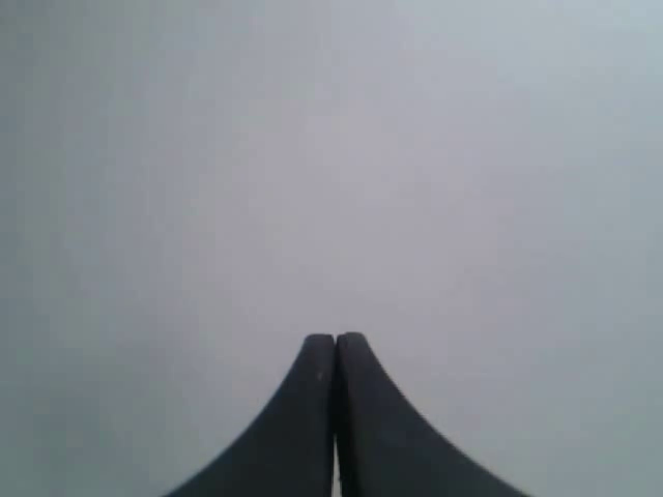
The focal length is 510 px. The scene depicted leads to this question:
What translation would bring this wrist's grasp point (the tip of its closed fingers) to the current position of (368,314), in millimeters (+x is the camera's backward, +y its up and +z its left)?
(-419, -58, -39)

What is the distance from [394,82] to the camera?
54.4cm

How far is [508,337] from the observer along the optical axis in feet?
1.735

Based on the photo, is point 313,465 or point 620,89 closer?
point 313,465

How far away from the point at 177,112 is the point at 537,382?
0.474 meters

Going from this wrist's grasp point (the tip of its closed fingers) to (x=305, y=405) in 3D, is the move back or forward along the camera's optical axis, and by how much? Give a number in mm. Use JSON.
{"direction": "back", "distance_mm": 36}

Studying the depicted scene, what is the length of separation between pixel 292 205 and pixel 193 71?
0.596 feet

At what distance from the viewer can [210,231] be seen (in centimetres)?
55.5

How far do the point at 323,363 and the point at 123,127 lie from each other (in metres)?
0.534

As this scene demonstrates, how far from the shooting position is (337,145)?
54.7 centimetres

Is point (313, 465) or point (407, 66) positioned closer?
point (313, 465)

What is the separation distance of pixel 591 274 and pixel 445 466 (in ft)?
1.711

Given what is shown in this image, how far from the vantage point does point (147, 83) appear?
1.842 feet

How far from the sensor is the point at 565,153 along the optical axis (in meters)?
0.529

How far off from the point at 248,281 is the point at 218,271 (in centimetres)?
3.4

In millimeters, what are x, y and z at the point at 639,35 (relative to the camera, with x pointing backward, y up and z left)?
(-527, 197, -317)

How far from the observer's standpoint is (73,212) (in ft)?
1.857

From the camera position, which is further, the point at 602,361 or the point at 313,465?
the point at 602,361

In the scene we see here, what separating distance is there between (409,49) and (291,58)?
126mm

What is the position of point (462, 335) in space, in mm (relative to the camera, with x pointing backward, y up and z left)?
(-531, -112, -138)

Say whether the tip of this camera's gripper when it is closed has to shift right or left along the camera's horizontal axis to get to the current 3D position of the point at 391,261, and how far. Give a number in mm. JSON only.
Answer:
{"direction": "right", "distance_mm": 63}

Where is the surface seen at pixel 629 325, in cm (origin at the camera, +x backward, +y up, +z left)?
(-52.0, -9.9, -30.2)

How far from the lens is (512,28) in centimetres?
53.6

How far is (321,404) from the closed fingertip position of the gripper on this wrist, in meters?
0.035

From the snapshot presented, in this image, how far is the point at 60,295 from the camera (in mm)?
564
